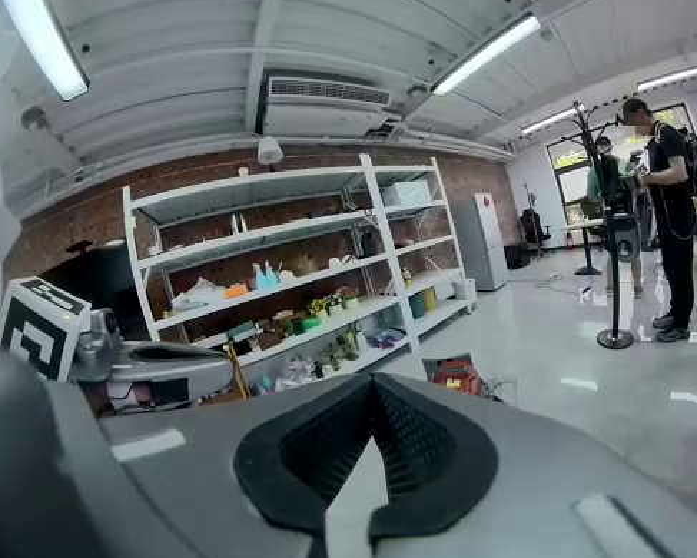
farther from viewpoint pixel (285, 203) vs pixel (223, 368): Pixel (285, 203).
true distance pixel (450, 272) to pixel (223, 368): 234cm.
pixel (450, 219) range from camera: 216cm.
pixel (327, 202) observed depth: 224cm.
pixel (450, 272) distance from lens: 217cm.
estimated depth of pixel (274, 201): 197cm.
